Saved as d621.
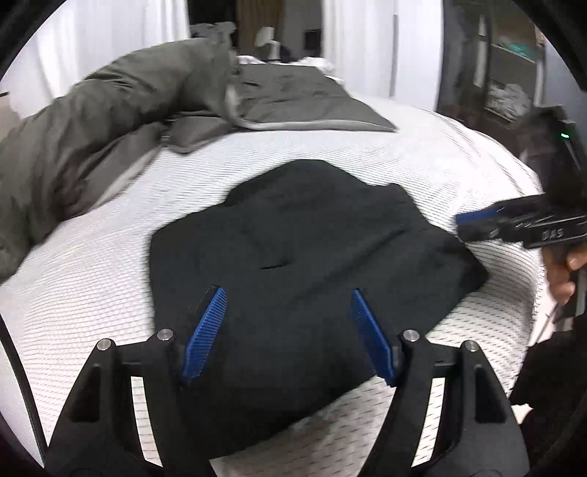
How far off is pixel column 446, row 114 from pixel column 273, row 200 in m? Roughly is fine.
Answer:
2.10
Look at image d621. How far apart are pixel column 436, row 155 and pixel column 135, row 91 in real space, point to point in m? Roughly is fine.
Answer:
0.83
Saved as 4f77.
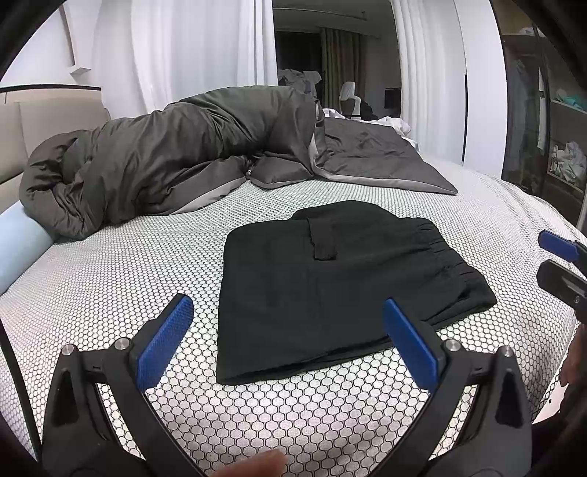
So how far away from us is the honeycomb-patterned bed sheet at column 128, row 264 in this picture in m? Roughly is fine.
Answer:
0.36
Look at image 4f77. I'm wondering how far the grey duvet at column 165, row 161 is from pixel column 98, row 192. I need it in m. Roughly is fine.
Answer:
0.22
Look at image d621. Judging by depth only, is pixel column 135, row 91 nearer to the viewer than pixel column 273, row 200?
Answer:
no
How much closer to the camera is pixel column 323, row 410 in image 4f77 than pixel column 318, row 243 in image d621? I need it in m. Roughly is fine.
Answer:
0.09
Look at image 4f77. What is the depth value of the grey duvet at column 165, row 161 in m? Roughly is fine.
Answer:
0.54
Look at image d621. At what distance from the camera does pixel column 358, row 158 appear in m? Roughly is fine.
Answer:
0.45
